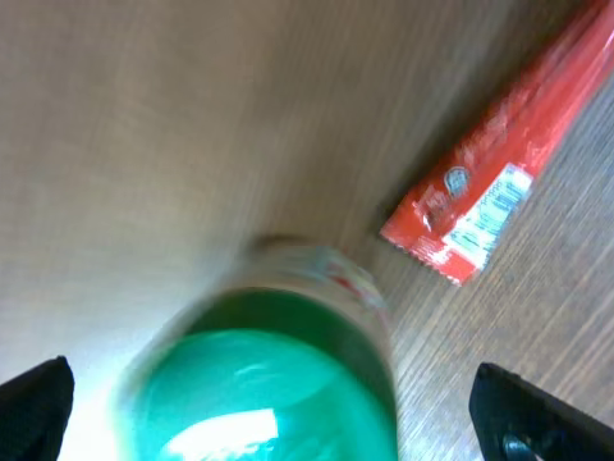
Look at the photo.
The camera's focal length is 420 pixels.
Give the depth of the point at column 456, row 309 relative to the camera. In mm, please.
around 169 millimeters
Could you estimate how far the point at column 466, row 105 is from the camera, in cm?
around 15.4 centimeters
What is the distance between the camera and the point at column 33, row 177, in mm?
around 183 millimeters
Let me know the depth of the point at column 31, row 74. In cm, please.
around 17.4 centimeters
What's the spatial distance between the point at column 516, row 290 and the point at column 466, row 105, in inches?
around 2.8 inches
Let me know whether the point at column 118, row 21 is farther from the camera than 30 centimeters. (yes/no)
no
